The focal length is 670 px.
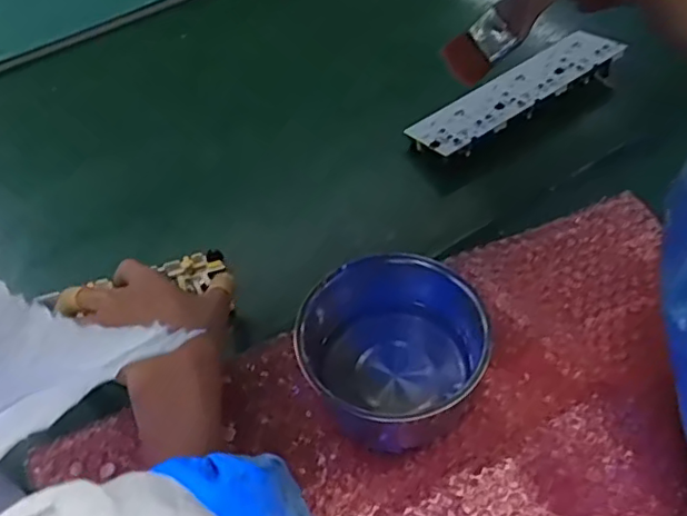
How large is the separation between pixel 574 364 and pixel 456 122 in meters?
0.280

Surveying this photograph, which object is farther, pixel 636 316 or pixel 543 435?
pixel 636 316

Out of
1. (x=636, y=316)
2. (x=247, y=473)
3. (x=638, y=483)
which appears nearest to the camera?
(x=247, y=473)

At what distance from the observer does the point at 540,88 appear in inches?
25.99

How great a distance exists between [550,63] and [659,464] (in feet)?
1.395

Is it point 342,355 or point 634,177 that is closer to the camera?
point 342,355

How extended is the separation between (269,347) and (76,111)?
40.0 cm

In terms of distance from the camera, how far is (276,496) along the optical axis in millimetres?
352

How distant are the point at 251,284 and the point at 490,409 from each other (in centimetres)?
31.6

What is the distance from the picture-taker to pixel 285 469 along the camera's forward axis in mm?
372

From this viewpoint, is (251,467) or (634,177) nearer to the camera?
(251,467)

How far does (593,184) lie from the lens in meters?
0.594

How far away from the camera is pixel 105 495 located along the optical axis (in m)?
0.151

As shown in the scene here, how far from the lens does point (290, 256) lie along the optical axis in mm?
671

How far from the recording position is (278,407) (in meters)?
0.469

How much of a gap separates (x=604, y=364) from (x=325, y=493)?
213 millimetres

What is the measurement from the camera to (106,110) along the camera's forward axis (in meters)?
0.706

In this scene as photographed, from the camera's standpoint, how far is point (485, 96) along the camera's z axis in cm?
65.7

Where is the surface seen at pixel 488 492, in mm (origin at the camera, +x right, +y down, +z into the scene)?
(91, 147, 423)

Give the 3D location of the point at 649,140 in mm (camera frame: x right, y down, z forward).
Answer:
(276, -106, 606)

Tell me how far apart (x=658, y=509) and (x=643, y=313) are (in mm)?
150

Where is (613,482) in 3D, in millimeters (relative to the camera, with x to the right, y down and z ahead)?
(160, 133, 399)

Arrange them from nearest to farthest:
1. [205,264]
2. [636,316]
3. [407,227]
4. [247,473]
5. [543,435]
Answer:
1. [247,473]
2. [543,435]
3. [636,316]
4. [205,264]
5. [407,227]
